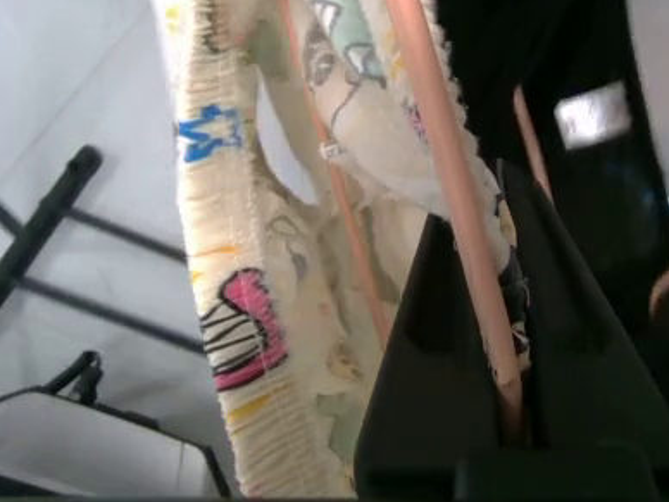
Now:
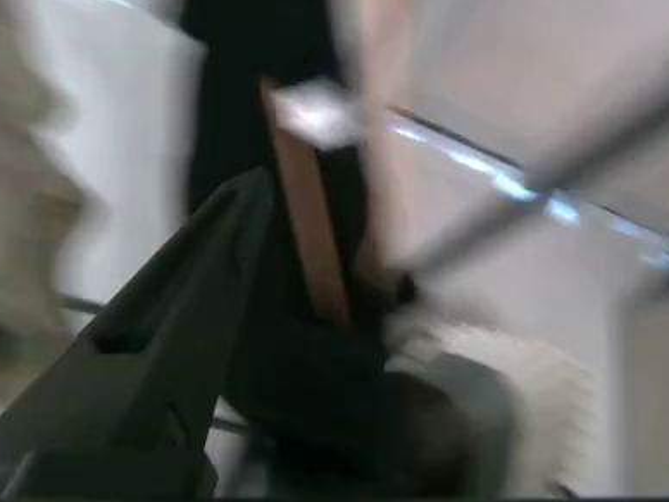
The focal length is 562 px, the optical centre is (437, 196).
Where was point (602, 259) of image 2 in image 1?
out of view
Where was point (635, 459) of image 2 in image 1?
out of view
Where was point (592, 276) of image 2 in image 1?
out of view
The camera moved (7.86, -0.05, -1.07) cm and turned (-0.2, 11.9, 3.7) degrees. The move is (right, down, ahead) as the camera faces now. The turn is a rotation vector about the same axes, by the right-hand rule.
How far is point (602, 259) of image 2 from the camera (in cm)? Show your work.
In image 1: out of view, so can't triangulate
Depth by eye: about 171.9 cm
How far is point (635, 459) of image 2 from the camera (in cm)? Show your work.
In image 1: out of view, so can't triangulate
Depth by eye: about 137.3 cm
